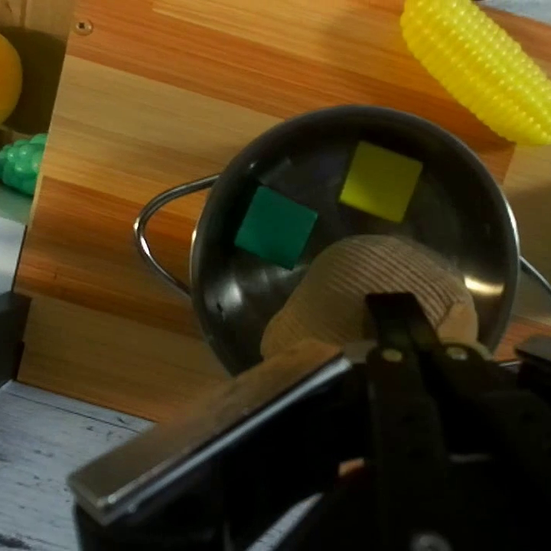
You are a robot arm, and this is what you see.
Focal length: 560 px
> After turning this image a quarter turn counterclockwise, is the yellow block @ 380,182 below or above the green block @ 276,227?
above
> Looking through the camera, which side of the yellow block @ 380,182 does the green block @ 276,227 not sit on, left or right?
right
